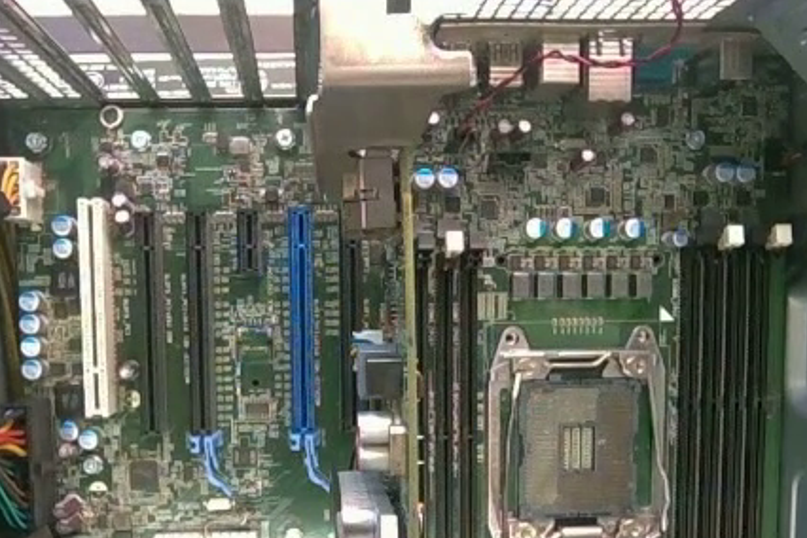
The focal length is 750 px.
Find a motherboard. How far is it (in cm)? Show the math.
Position in the image: (216, 347)
Edges: (23, 367), (779, 384)
Apparent size = sqrt((779 - 23)^2 + (384 - 367)^2) = 756 px
Physical size: about 31.6 cm
Distance = focal length * physical size / apparent size = 750 * 31.6 / 756 = 31.3 cm
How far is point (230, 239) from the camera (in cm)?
30.5
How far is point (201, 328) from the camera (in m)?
0.307
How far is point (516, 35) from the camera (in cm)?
27.7
